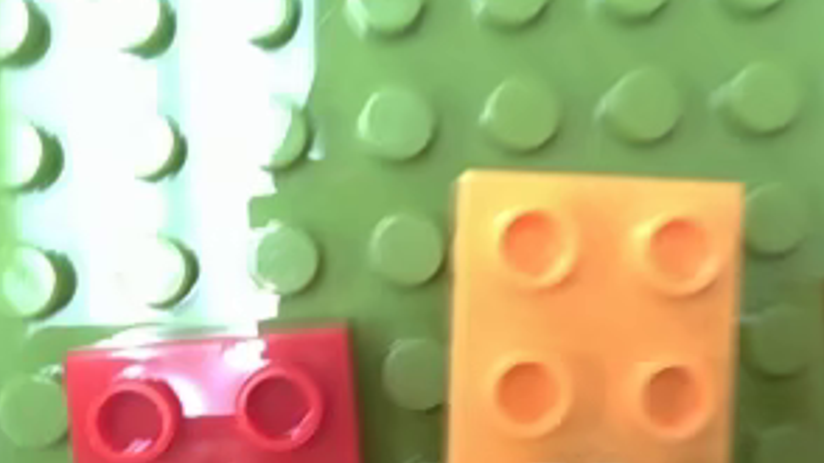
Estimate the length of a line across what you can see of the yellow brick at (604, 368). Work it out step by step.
Physical size ≈ 3.3 cm
Opposite edges: (450, 362), (736, 374)
Size in the image = √((736 - 450)² + (374 - 362)²) = 286 px
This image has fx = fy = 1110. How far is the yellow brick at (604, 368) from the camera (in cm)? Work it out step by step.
Depth = focal length · physical size / size in the image = 1110 · 3.3 / 286 = 12.8 cm
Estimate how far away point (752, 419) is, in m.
0.16
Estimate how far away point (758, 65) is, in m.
0.15
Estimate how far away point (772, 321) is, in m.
0.15
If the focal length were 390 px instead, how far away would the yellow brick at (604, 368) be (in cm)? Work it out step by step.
Depth = focal length · physical size / size in the image = 390 · 3.3 / 286 = 4.5 cm
